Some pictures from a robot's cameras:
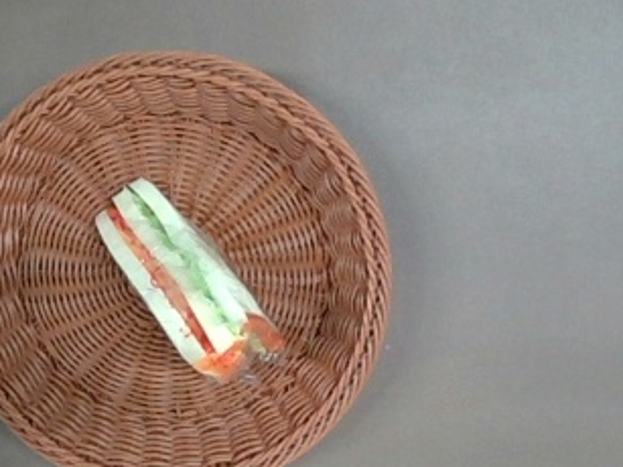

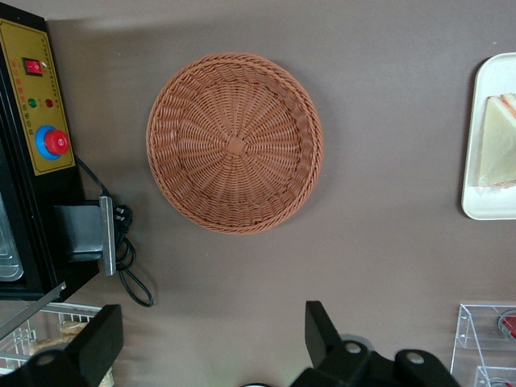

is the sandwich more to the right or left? right
